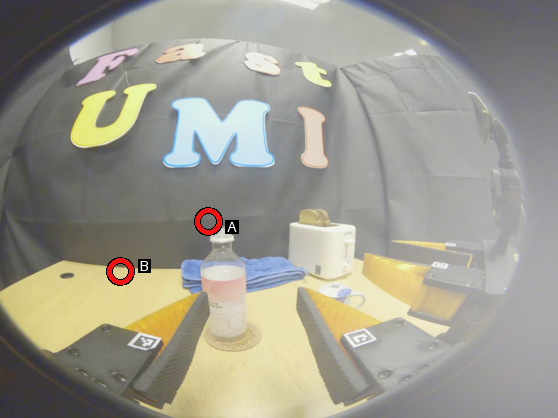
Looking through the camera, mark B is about forty-one centimetres away.
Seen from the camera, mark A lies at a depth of fifty-five centimetres.
